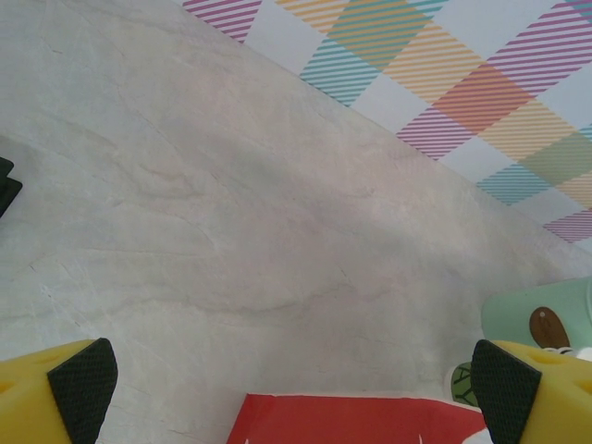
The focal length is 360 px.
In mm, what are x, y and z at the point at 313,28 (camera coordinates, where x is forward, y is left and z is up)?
(451, -28, 243)

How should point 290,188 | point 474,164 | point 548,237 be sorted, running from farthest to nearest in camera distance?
point 548,237 → point 474,164 → point 290,188

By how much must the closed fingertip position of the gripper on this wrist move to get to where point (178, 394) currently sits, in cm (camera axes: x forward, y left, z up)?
(22.2, 9.9, -11.5)

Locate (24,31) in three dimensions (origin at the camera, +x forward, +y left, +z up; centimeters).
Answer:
(36.5, 27.0, 19.4)

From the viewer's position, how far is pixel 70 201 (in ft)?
1.08

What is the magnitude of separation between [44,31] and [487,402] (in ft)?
1.59

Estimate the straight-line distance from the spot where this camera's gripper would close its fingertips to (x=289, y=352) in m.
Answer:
0.30

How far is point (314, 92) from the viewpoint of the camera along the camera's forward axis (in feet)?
1.72

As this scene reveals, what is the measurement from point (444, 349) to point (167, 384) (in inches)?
13.46

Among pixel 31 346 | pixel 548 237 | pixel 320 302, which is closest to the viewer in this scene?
pixel 31 346

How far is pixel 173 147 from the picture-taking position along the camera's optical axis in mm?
394

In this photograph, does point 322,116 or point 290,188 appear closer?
point 290,188

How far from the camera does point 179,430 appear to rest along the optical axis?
307 mm

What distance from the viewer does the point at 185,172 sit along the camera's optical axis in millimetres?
391

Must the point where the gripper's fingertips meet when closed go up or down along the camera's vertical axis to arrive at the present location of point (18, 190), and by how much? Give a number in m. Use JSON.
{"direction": "up", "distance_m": 0.064}

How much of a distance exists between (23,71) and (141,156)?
134mm

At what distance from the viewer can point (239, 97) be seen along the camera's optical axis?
0.46 meters

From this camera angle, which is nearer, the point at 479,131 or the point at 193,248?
the point at 193,248

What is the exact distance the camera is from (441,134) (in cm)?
54.6

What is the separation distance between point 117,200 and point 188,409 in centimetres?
20.3

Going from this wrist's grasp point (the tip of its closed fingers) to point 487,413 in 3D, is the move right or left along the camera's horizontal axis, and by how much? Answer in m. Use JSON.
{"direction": "right", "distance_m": 0.047}

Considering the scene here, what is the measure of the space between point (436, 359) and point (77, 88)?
1.689 feet

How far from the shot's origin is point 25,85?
348 mm

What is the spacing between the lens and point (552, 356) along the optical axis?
7.9 cm

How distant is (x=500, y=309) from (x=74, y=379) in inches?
21.39

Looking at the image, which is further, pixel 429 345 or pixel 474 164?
pixel 474 164

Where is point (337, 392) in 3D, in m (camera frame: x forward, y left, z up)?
(0.382, -0.049, -0.179)
